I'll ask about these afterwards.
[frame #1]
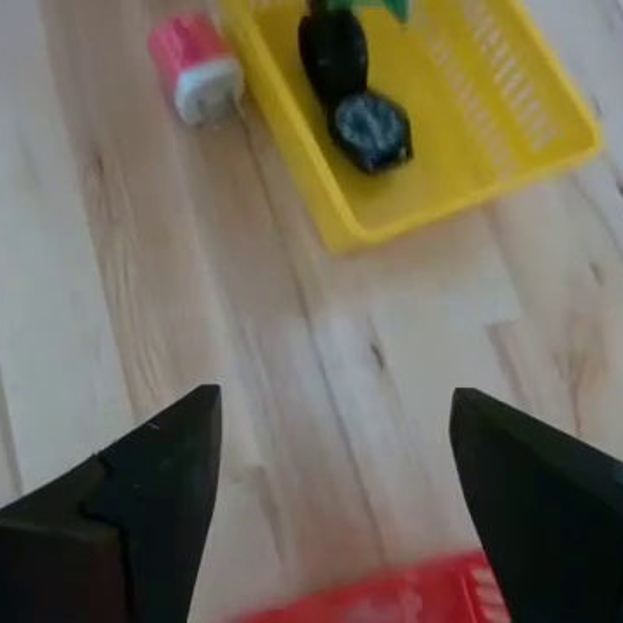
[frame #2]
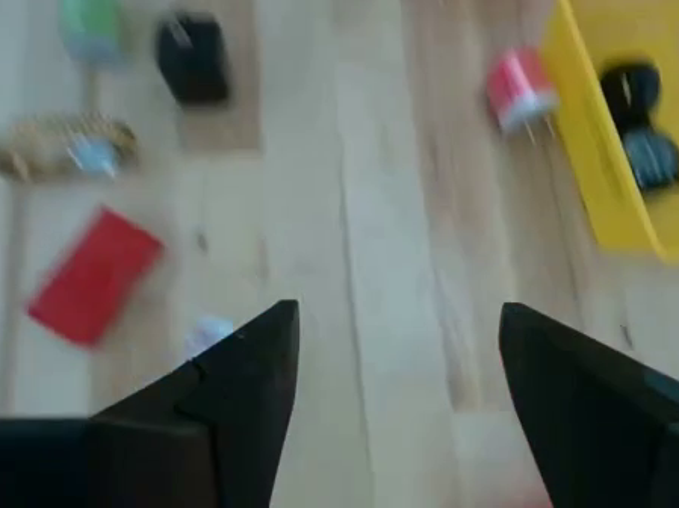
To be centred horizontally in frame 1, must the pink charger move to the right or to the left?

right

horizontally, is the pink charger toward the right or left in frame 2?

right

